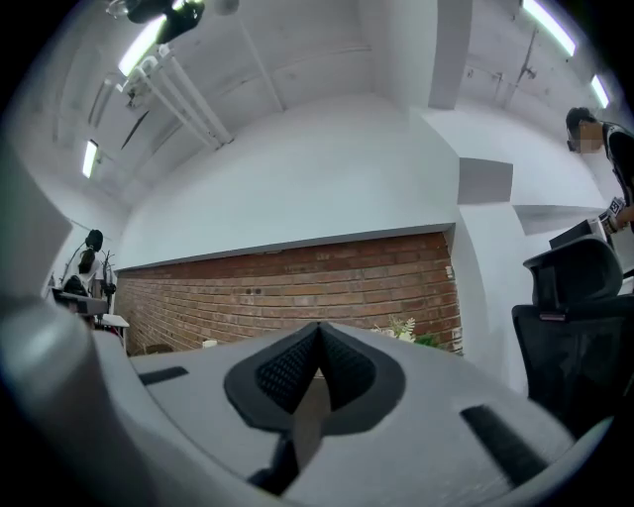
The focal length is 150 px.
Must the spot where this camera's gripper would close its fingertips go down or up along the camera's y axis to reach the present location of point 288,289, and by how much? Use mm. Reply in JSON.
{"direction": "down", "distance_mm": 172}

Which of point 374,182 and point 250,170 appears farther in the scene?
point 250,170

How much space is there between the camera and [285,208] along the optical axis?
0.797 m

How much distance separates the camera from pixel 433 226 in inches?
23.00

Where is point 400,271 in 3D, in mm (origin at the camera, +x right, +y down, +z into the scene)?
(404, 117, 674)

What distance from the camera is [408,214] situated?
2.024 ft

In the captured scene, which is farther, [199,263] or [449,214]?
[199,263]

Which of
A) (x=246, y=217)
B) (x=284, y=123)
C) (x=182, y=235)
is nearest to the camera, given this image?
(x=246, y=217)

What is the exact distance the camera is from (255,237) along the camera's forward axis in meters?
0.787

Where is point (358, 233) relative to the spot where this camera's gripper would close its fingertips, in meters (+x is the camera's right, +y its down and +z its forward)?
(0.184, -0.120, 0.545)

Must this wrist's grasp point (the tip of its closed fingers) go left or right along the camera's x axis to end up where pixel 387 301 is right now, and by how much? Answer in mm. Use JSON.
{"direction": "right", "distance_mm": 334}

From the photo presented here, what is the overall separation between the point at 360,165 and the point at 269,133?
3.337ft

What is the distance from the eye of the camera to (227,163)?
1.179 m

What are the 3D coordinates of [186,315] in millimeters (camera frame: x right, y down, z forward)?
(-1038, 532, 892)

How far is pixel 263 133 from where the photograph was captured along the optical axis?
3.993 feet

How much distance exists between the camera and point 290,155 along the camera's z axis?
3.133 feet

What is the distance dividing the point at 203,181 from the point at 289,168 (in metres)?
1.011

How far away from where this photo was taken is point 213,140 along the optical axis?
127.4cm

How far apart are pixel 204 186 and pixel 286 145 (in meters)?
0.874

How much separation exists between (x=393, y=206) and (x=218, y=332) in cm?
125.6

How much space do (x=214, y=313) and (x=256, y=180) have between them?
0.958 meters

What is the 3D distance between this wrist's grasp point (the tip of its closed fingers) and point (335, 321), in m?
0.644

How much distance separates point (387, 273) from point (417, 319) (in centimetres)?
26.0

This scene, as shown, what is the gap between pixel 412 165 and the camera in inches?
27.30

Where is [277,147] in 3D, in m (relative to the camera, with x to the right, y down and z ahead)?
(-0.324, -0.810, 1.042)

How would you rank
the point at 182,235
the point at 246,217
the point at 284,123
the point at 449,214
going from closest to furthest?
the point at 449,214
the point at 246,217
the point at 182,235
the point at 284,123

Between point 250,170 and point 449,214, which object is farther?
point 250,170
